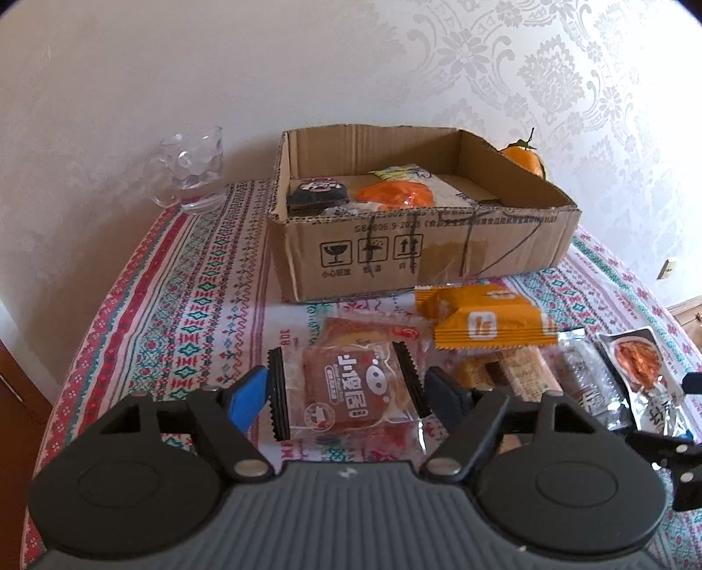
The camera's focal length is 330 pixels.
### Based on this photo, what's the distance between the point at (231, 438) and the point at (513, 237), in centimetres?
It comes to 22.9 centimetres.

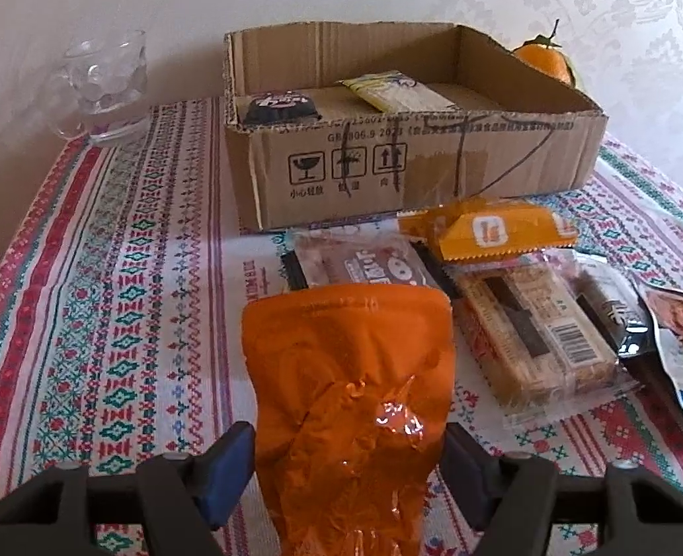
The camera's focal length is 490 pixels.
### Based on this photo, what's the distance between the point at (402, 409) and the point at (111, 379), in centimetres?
It comes to 14.8 centimetres.

